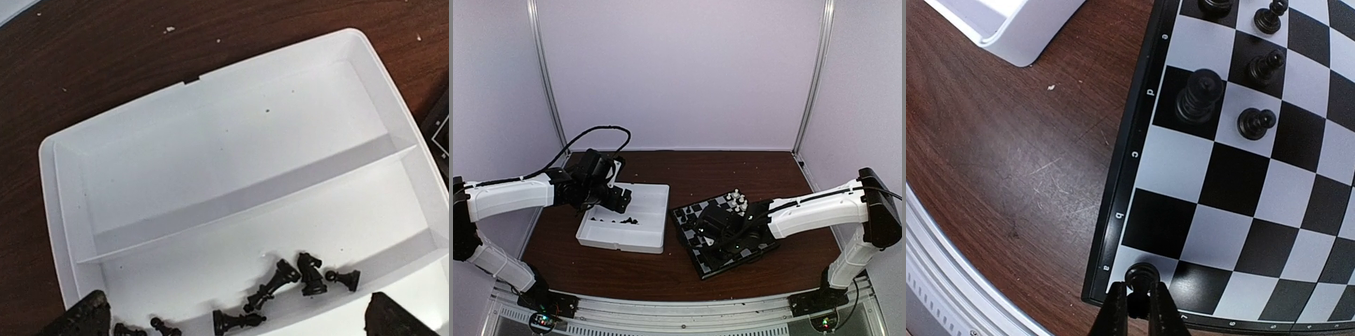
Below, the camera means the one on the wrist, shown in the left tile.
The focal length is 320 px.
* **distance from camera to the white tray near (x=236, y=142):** 249 mm
